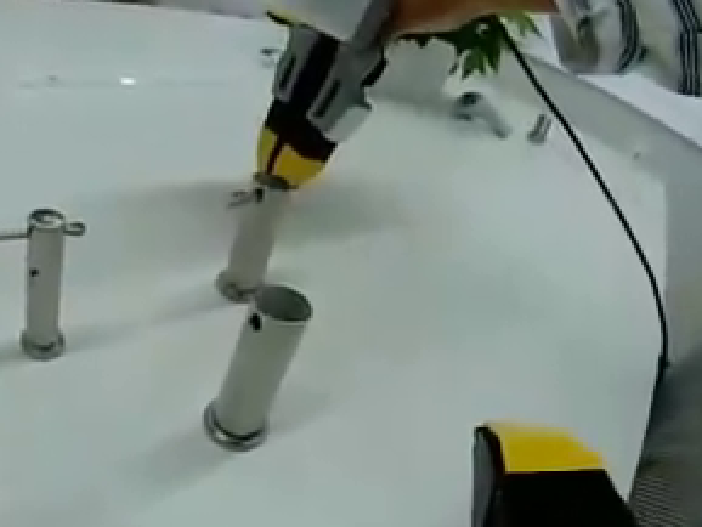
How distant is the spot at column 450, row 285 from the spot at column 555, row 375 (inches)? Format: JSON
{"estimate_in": 3.9}
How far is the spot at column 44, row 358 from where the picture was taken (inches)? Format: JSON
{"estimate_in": 7.0}
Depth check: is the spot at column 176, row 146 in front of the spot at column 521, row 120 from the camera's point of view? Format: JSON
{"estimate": true}
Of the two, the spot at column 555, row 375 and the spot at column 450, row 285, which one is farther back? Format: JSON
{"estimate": "spot at column 450, row 285"}
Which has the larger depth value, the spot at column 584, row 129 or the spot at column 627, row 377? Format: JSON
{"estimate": "spot at column 584, row 129"}
